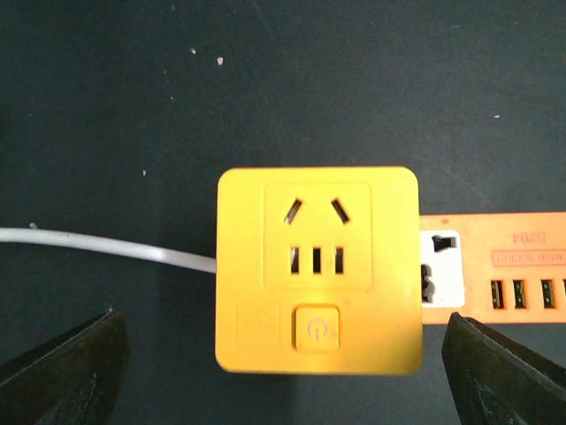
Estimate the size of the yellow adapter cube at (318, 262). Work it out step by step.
Physical size ≈ 5.8 cm
Edge pixels: (318, 168), (318, 373)
Size in pixels = 373 − 168 = 205 px
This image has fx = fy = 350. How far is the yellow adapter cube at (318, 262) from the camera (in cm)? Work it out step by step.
Depth = focal length × physical size / size in pixels = 350 × 5.8 / 205 = 9.9 cm
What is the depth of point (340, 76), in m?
0.201
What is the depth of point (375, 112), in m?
0.198
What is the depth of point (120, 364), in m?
0.092
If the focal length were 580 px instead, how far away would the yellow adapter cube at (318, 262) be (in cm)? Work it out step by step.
Depth = focal length × physical size / size in pixels = 580 × 5.8 / 205 = 16.4 cm
